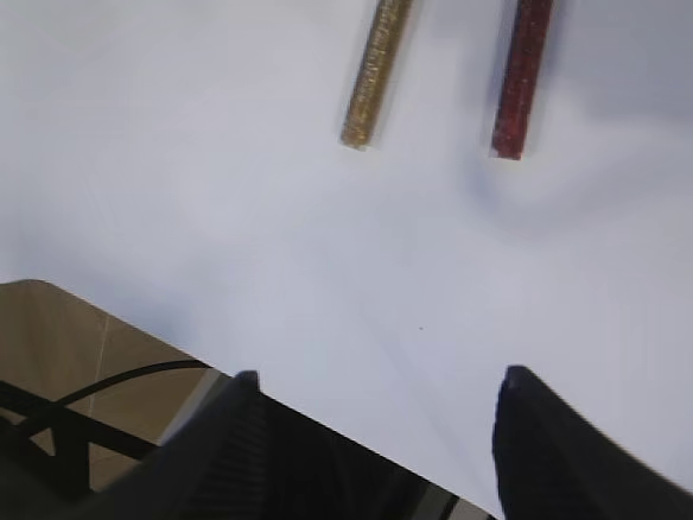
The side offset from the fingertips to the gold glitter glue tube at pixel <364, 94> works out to 2 mm to the left.
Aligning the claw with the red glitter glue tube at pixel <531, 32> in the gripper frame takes 68 mm to the right and 59 mm up.
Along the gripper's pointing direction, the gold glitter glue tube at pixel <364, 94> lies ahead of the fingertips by 181 mm.
